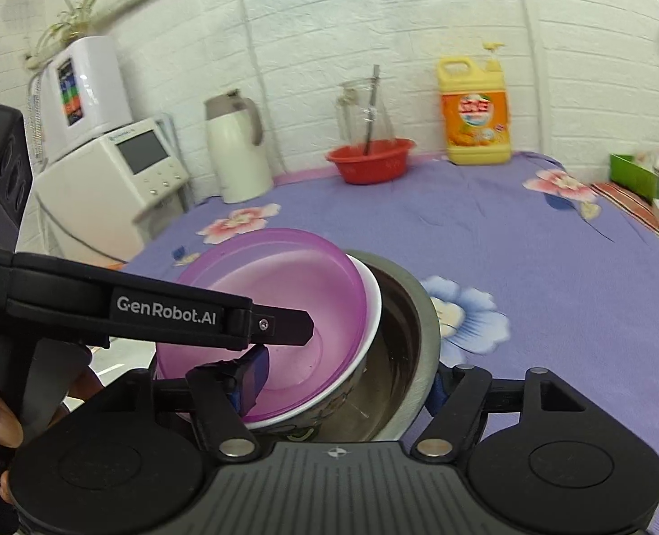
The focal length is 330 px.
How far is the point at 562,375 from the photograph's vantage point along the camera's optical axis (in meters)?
0.190

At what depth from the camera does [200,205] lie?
821mm

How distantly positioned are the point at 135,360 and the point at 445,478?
32.1 centimetres

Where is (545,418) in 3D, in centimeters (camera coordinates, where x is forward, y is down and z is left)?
(5.7, 3.3, -4.7)

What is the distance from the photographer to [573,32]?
0.497 metres

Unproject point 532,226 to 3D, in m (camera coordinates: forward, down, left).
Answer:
(0.372, -0.053, -0.259)

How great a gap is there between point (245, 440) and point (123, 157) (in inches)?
32.58

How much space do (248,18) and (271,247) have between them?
798mm

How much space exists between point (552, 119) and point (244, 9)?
2.640 ft

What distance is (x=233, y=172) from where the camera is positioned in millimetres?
723

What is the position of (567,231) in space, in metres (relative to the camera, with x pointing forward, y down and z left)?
(0.342, -0.046, -0.296)

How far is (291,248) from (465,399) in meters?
0.103

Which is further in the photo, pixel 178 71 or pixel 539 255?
pixel 178 71

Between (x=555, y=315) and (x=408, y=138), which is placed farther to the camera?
(x=408, y=138)

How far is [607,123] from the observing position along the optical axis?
23.23 inches

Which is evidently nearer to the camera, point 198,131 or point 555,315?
point 555,315

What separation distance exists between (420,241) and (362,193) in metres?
0.236

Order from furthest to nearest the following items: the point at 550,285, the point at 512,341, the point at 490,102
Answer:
the point at 490,102 > the point at 550,285 > the point at 512,341

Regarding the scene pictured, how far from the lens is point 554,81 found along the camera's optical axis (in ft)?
1.914

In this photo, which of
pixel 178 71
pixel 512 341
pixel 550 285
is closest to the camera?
pixel 512 341

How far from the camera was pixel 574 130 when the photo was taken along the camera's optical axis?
63.0 cm

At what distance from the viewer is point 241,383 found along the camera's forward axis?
92 mm

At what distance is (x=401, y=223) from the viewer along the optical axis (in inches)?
18.22
